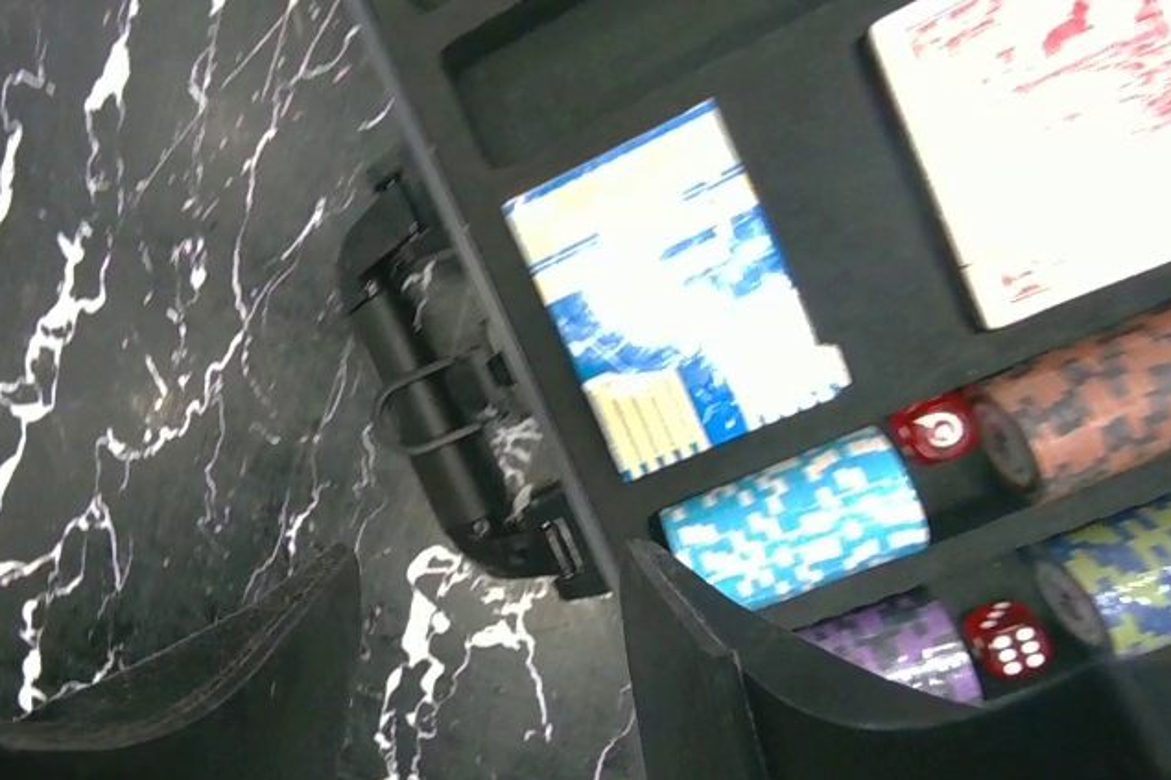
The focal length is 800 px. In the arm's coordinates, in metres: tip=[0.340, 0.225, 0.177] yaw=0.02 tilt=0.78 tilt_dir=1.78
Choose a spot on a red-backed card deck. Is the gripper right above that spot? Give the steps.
Red-backed card deck: pixel (1061, 96)
Spot straight below the gripper: (553, 475)
Offset right in the picture ~ 0.134 m
Offset up in the picture ~ 0.103 m
Picture right, in the arm's axes = (cos(yaw), sin(yaw)) = (cos(0.02), sin(0.02)) = (1.000, 0.020)
Picture up, in the arm's axes = (-sin(yaw), cos(yaw)) = (-0.020, 1.000)
Move = offset right * picture right + offset up * picture up = 0.134 * (1.000, 0.020) + 0.103 * (-0.020, 1.000) = (0.132, 0.106) m
Goal = tip + move = (0.340, 0.225) + (0.132, 0.106) = (0.472, 0.331) m
Length of the move = sqrt(0.132**2 + 0.106**2) = 0.169 m
Lined up (within 0.02 m)? 0.169 >= 0.02, so no
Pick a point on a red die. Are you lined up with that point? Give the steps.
Red die: pixel (932, 425)
Spot straight below the gripper: (553, 475)
Offset right in the picture ~ 0.112 m
Offset up in the picture ~ 0.017 m
Picture right, in the arm's axes = (cos(yaw), sin(yaw)) = (cos(0.02), sin(0.02)) = (1.000, 0.020)
Picture up, in the arm's axes = (-sin(yaw), cos(yaw)) = (-0.020, 1.000)
Move = offset right * picture right + offset up * picture up = 0.112 * (1.000, 0.020) + 0.017 * (-0.020, 1.000) = (0.112, 0.019) m
Goal = tip + move = (0.340, 0.225) + (0.112, 0.019) = (0.452, 0.244) m
Length of the move = sqrt(0.112**2 + 0.019**2) = 0.114 m
Lined up (within 0.02 m)? 0.114 >= 0.02, so no
